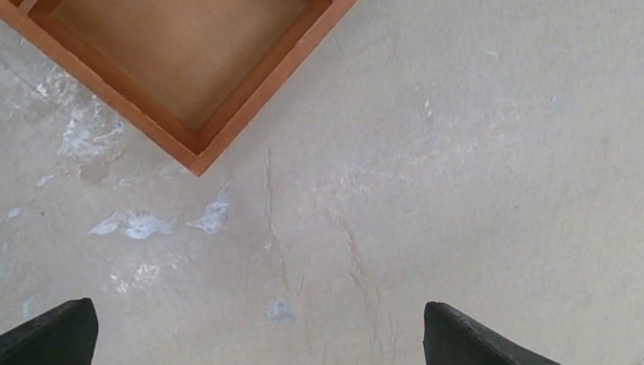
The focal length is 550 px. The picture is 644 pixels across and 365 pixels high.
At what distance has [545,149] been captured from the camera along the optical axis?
0.319 m

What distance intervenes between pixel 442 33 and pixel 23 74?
200 mm

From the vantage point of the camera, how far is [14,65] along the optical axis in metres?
0.239

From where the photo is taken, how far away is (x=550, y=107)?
0.312 meters

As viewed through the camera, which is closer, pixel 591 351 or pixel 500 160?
pixel 500 160

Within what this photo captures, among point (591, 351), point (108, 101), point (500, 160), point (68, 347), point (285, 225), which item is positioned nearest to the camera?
point (68, 347)

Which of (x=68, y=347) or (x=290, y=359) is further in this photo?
(x=290, y=359)

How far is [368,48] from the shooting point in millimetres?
277

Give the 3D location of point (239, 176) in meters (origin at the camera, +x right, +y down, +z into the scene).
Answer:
(-0.042, -0.003, 0.280)

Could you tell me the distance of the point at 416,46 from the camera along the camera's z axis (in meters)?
0.283

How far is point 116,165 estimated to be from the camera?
0.263 metres

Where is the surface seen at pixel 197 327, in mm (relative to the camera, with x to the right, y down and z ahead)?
(-70, 81, 299)

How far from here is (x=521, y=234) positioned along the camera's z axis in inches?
13.11

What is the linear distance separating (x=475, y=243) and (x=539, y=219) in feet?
0.135

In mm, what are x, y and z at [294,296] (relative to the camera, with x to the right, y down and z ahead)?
(-16, 65, 308)

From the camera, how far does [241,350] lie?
1.017 ft

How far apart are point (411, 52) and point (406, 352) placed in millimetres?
180

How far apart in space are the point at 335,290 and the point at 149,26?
0.171 meters

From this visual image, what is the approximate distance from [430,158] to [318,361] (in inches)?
5.38

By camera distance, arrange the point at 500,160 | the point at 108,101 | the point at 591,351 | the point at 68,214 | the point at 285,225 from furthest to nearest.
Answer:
1. the point at 591,351
2. the point at 500,160
3. the point at 285,225
4. the point at 68,214
5. the point at 108,101

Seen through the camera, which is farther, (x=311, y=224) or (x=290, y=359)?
(x=290, y=359)

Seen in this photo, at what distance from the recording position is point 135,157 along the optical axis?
26.4 centimetres

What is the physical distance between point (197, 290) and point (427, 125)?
0.151 meters
